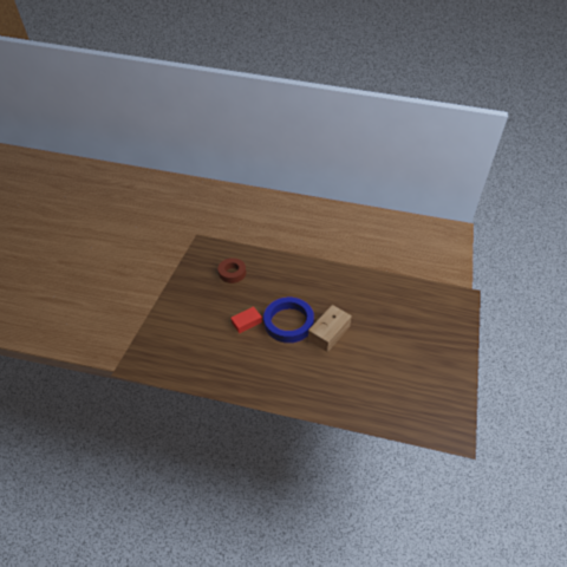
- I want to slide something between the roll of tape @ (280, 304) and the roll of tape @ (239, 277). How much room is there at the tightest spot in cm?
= 11.0
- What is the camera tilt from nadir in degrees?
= 42
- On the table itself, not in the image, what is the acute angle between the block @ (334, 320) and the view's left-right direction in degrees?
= 52
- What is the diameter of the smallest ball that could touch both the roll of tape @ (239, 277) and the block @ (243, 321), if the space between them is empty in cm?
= 9.5
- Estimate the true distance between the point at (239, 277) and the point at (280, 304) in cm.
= 12.5
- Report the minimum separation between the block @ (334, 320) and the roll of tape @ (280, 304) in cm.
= 0.8
